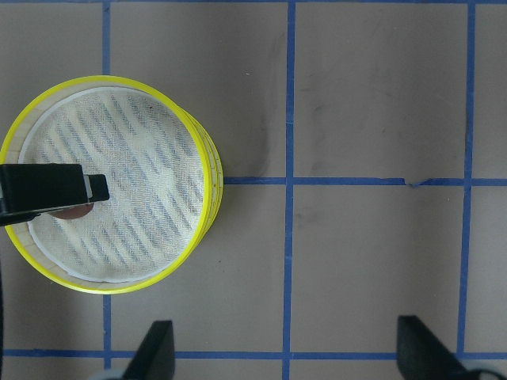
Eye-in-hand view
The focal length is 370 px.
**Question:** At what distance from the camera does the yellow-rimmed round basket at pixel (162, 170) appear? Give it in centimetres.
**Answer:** 40.1 cm

